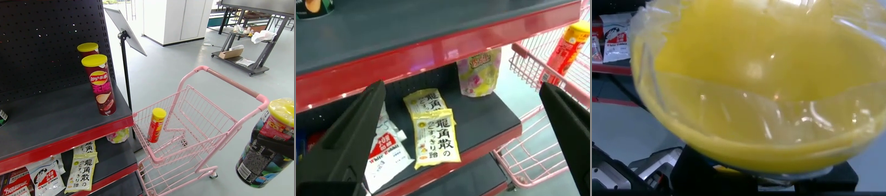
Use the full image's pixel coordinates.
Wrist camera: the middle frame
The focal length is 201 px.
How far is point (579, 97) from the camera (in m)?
0.493
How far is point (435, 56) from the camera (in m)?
0.288
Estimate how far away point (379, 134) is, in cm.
59.7
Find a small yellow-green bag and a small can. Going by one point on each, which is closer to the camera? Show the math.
Small yellow-green bag: pixel (479, 72), depth ≈ 71.0 cm
Small can: pixel (565, 44), depth ≈ 56.7 cm
Depths: 56.7 < 71.0
Closer to the camera: small can
